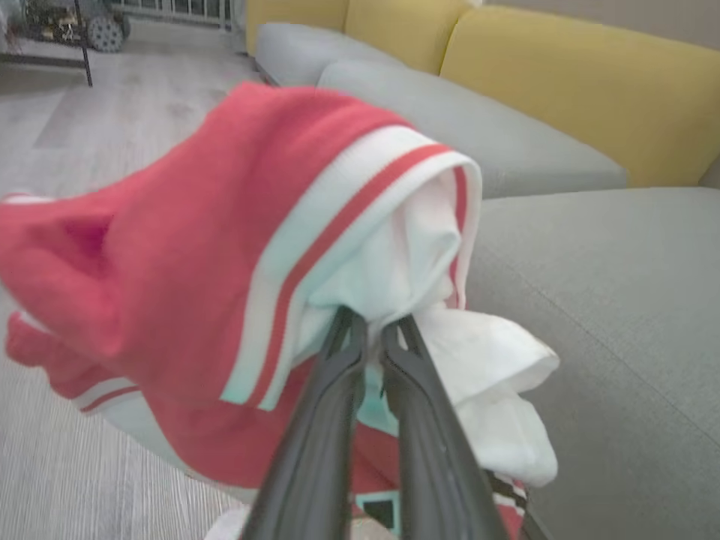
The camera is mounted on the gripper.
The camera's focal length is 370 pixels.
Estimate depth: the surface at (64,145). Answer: 1.238 m
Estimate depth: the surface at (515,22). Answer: 1.335 m
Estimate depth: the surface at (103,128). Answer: 1.402 m
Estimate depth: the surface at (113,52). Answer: 2.386 m
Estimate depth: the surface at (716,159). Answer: 1.001 m
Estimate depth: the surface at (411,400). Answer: 0.075 m
